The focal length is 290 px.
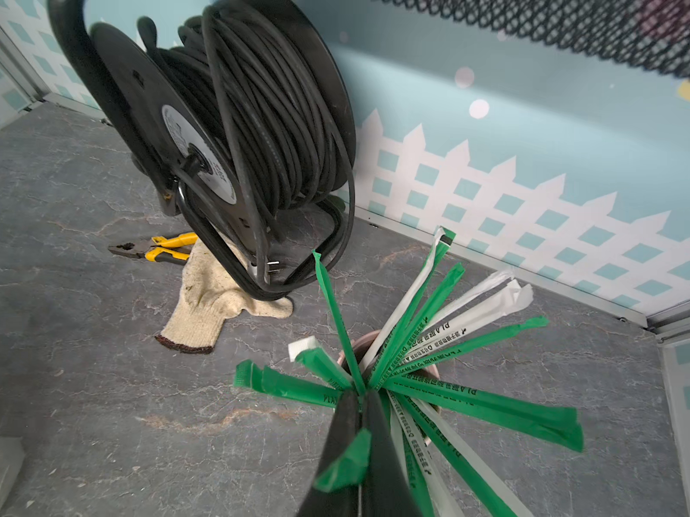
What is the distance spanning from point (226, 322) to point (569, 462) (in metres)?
0.358

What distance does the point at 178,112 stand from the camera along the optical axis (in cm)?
18.9

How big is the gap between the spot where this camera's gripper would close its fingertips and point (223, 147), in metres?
0.178

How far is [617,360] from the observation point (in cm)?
32.0

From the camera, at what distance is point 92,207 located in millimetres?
332

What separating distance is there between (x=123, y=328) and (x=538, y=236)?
485 millimetres

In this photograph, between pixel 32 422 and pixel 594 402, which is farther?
pixel 594 402

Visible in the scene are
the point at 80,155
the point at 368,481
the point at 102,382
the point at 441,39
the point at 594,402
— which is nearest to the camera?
the point at 368,481

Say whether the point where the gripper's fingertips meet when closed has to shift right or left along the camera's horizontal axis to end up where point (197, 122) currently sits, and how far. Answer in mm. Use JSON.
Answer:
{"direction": "left", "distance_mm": 99}

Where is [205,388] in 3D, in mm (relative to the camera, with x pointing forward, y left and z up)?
(275, 126, -110)

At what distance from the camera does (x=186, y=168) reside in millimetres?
219

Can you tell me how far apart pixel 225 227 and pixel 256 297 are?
0.075 meters

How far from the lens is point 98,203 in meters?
0.334

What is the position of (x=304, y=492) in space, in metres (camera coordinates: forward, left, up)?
(0.251, 0.033, -0.183)

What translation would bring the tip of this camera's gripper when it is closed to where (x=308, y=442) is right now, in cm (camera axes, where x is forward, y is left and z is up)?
(16.7, 3.7, -10.4)

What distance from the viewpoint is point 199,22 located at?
0.214 meters

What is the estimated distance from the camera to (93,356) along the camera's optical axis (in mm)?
279

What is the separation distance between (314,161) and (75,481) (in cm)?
30.8

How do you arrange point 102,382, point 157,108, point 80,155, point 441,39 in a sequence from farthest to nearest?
1. point 80,155
2. point 102,382
3. point 441,39
4. point 157,108

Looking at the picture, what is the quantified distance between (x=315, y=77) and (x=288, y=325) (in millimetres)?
210

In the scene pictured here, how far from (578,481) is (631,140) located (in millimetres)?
310

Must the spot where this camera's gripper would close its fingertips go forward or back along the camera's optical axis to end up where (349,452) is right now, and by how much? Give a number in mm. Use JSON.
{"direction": "back", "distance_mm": 30}

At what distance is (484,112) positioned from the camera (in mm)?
286

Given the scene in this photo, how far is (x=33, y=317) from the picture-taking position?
0.288 meters

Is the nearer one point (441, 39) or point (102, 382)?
point (441, 39)

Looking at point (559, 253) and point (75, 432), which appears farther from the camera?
point (559, 253)

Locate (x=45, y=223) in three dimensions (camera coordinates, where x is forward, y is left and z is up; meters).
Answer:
(0.321, 0.313, 0.034)
